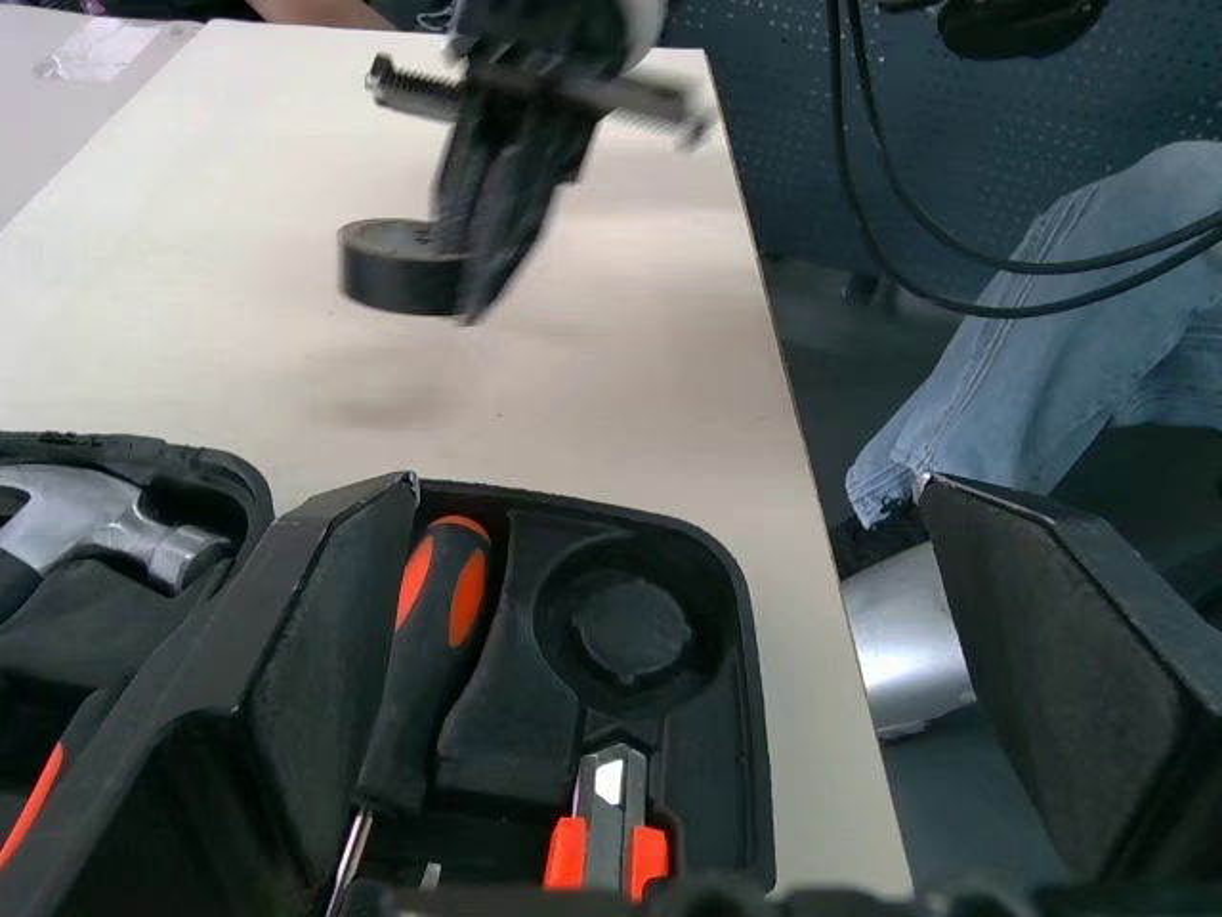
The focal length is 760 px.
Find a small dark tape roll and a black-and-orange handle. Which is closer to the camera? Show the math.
Small dark tape roll: at (392, 272), depth ~ 25.1 cm
Black-and-orange handle: at (443, 591), depth ~ 21.2 cm
Compare the depths: 21.2 < 25.1
Answer: black-and-orange handle
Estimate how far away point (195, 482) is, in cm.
24.4
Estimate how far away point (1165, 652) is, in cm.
6.2
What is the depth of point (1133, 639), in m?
0.06
